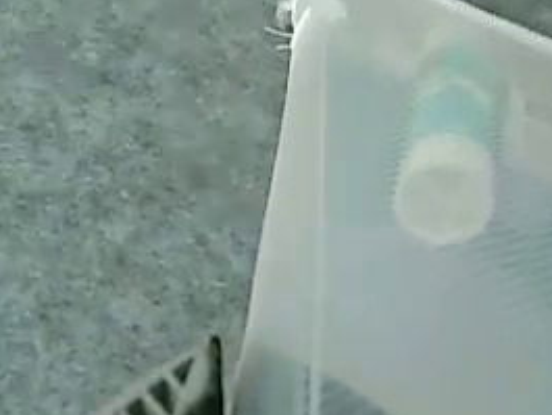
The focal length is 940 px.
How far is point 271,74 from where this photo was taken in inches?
10.34

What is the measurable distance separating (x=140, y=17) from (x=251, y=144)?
0.047 meters

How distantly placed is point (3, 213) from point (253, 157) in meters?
0.069

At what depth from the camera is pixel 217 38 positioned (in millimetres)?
264

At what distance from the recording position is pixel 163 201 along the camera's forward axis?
0.256 meters

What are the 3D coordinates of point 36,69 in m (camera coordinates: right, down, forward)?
(-0.065, -0.037, 0.265)

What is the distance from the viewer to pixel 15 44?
267 millimetres

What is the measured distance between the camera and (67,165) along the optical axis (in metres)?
0.259

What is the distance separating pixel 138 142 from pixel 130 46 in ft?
0.089

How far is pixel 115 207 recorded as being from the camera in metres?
0.256

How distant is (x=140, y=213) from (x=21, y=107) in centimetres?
4.4

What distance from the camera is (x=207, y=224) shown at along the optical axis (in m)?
0.255

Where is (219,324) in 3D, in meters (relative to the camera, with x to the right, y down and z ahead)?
(-0.015, 0.031, 0.251)

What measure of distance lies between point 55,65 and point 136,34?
2.4 centimetres

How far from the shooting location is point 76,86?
0.263 m

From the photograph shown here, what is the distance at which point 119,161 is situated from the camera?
25.9cm

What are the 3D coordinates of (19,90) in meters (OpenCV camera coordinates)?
(-0.070, -0.032, 0.264)

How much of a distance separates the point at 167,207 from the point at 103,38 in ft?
0.166
